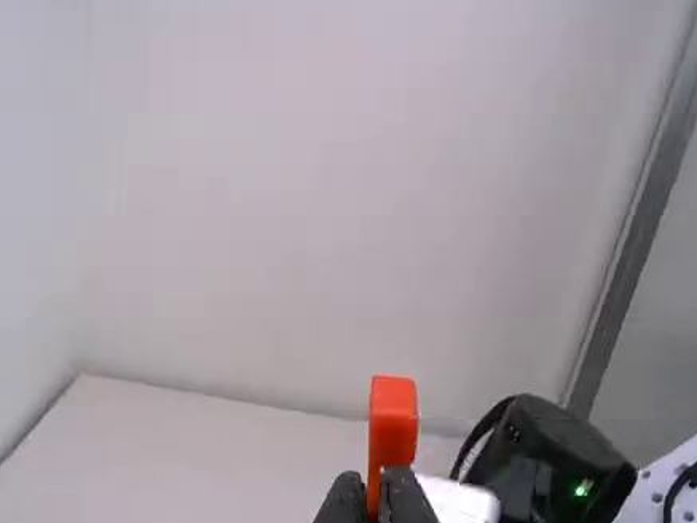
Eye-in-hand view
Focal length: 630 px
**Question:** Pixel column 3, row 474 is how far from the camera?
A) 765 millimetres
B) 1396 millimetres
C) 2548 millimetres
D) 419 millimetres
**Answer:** A

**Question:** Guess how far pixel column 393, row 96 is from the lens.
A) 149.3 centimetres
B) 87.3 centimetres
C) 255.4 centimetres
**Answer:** B

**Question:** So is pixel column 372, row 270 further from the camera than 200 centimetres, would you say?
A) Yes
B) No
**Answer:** B

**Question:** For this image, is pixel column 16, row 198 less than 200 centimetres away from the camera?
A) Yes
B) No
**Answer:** A

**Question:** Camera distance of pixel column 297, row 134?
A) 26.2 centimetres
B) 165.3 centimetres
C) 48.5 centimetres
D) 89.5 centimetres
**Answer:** D

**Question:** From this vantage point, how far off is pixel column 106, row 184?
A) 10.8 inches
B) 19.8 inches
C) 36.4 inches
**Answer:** C

